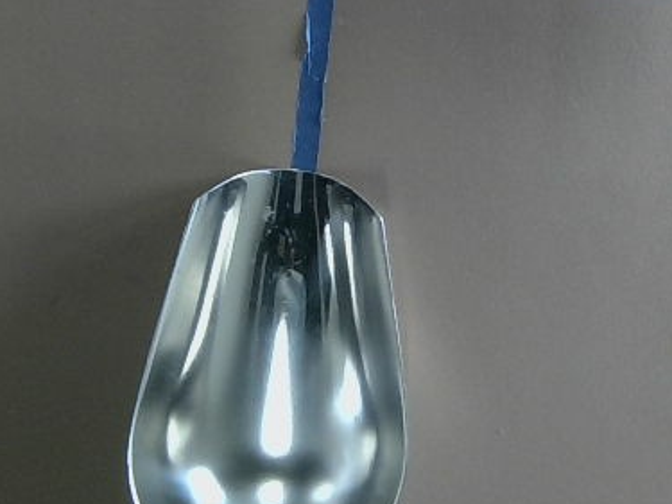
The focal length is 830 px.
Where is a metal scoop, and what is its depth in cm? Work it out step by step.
Pixel: (267, 429)
Edges: (140, 391), (402, 391)
Size in pixels = 402 - 140 = 262 px
Real size ≈ 9.5 cm
Distance from the camera = focal length * real size / size in pixels = 830 * 9.5 / 262 = 30.1 cm
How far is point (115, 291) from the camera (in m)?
0.326
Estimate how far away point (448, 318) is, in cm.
33.1
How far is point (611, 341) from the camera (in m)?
0.333
